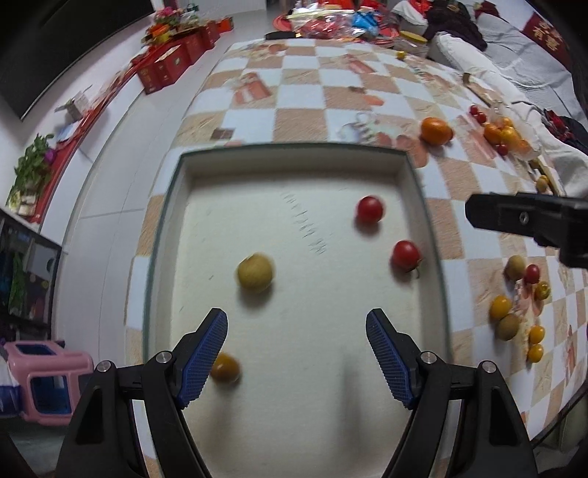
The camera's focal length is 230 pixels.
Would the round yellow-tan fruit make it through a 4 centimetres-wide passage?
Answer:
Yes
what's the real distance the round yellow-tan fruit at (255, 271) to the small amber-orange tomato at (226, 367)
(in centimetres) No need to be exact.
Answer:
7 centimetres
